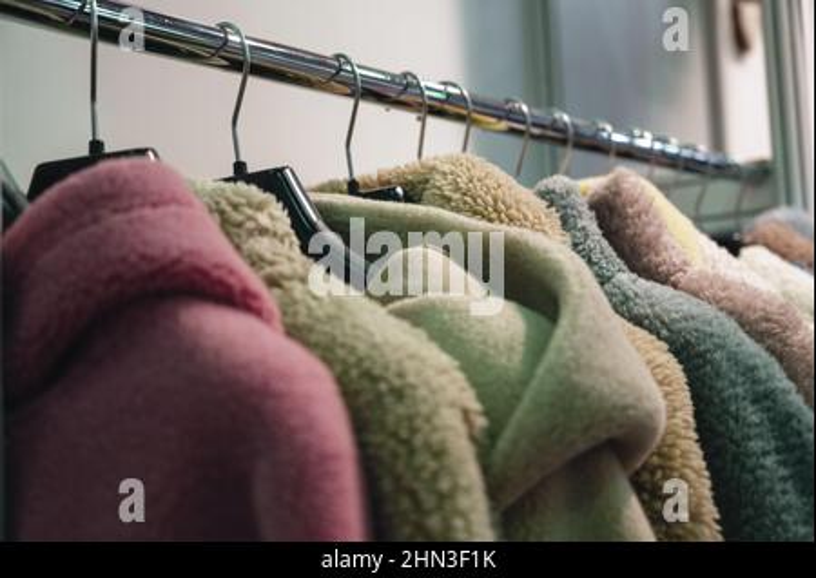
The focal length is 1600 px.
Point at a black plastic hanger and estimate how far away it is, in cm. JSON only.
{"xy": [292, 194], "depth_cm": 105.5}
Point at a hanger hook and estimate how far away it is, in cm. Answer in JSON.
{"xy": [240, 91], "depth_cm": 118.8}
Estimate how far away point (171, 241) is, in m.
0.835
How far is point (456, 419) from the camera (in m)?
0.851
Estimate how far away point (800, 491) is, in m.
1.020
